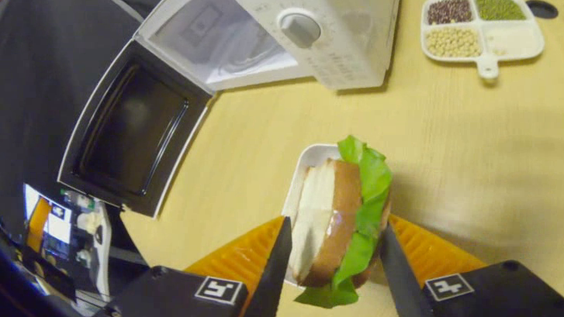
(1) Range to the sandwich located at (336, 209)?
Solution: 11.6 cm
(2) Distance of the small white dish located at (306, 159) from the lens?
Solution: 24.7 cm
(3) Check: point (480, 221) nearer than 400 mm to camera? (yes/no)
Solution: yes
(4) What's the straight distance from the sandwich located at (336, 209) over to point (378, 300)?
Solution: 15.7 cm
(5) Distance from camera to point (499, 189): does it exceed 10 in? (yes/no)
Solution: no
